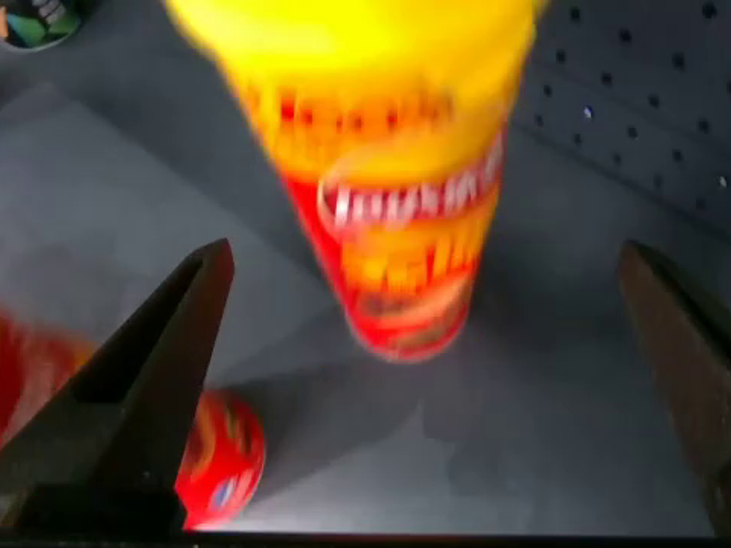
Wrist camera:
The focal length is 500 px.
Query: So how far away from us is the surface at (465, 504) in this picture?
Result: Looks like 230 mm.
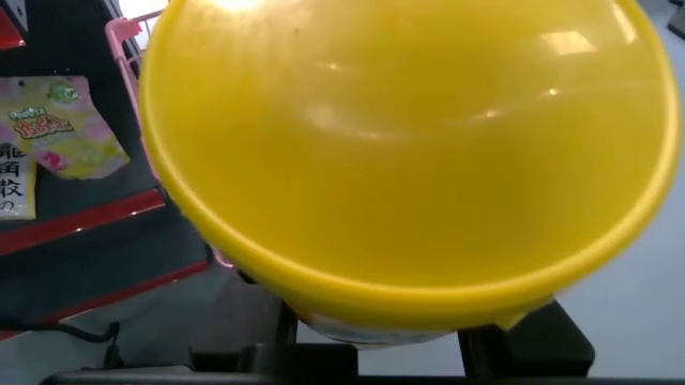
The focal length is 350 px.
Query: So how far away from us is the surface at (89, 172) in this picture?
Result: Looks like 648 mm.
